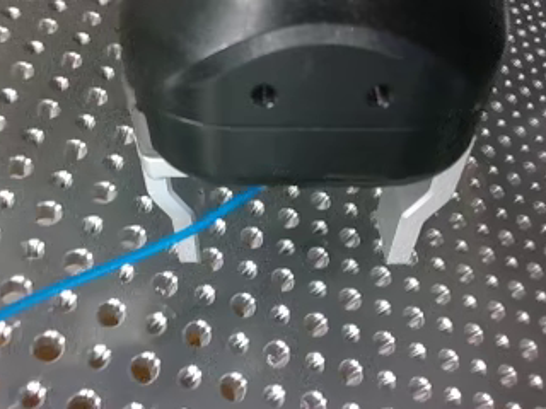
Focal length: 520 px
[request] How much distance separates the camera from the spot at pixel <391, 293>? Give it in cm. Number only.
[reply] 20.8
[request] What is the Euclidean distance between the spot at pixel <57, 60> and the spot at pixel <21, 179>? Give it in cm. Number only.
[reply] 5.9
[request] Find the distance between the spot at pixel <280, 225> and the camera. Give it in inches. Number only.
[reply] 8.1
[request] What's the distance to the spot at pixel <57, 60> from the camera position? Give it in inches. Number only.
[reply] 8.1
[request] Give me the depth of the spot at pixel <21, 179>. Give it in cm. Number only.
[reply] 17.2
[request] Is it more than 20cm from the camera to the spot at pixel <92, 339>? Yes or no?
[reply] no
